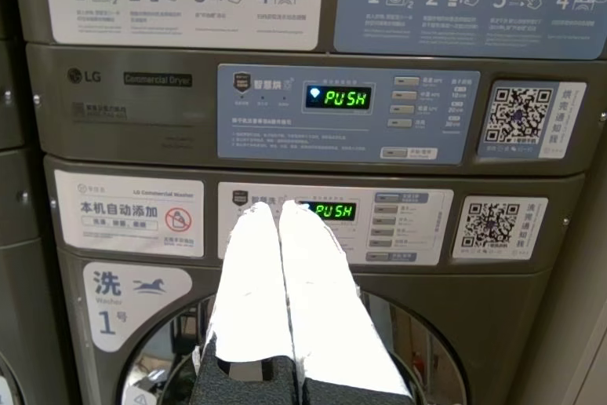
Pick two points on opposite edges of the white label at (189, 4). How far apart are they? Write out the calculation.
Actual size ≈ 28.2 cm
Edges: (49, 4), (321, 4)
Size in the image = 321 - 49 = 272 px
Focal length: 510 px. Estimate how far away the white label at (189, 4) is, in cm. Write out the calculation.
Depth = focal length × actual size / size in the image = 510 × 28.2 / 272 = 52.9 cm
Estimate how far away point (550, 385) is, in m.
0.782
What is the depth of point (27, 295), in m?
0.748
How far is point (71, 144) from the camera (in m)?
0.611
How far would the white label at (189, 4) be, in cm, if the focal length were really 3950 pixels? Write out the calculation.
Depth = focal length × actual size / size in the image = 3950 × 28.2 / 272 = 409.5 cm
